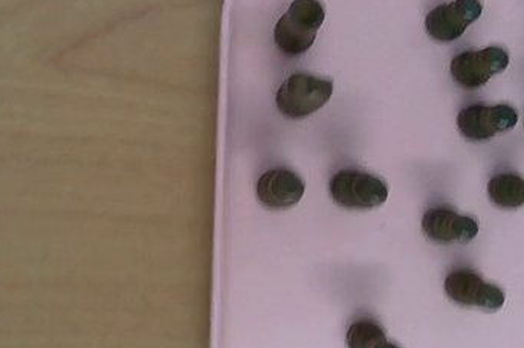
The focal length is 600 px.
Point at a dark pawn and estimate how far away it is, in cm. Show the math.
Position in the image: (297, 25)
Edge pixels: (284, 14), (315, 36)
Size in pixels = √((315 − 284)² + (36 − 14)²) = 38 px
Actual size ≈ 1.3 cm
Depth = focal length × actual size ÷ size in pixels = 600 × 1.3 ÷ 38 = 20.5 cm
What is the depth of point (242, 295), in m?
0.238
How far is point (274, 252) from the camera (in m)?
0.240
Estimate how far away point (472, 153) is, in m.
0.247
